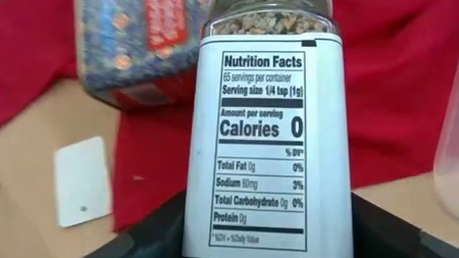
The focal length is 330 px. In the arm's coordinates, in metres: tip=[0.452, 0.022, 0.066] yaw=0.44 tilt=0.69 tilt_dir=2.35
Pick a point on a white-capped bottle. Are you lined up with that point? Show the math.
White-capped bottle: pixel (265, 147)
Where the gripper would land if lowered vertically: (263, 203)
Gap right in the image ≈ 0.005 m
Gap up in the image ≈ 0.011 m
Image right, in the arm's axes = (cos(yaw), sin(yaw)) = (cos(0.44), sin(0.44)) = (0.905, 0.426)
Image up, in the arm's axes = (-sin(yaw), cos(yaw)) = (-0.426, 0.905)
Move = gap right × image right + gap up × image up = 0.005 × (0.905, 0.426) + 0.011 × (-0.426, 0.905) = (0.000, 0.012) m
Goal = tip + move = (0.452, 0.022) + (0.000, 0.012) = (0.452, 0.034) m
Distance to move = √(0.000² + 0.012²) = 0.012 m
Lined up (within 0.02 m)? 0.012 < 0.02, so yes
